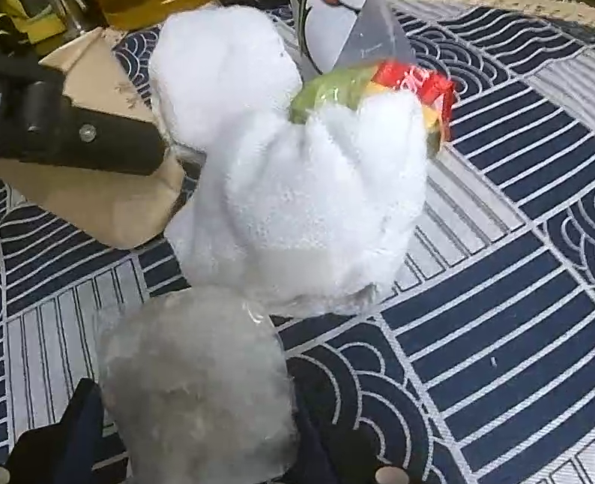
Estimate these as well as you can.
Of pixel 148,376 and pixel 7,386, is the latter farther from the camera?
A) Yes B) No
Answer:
A
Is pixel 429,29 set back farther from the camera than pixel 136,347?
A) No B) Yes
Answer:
B
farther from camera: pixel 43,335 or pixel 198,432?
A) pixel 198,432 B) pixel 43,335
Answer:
B
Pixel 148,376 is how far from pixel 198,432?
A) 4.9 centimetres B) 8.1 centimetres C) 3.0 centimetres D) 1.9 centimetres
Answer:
D
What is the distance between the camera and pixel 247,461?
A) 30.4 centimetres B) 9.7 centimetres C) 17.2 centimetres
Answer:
B
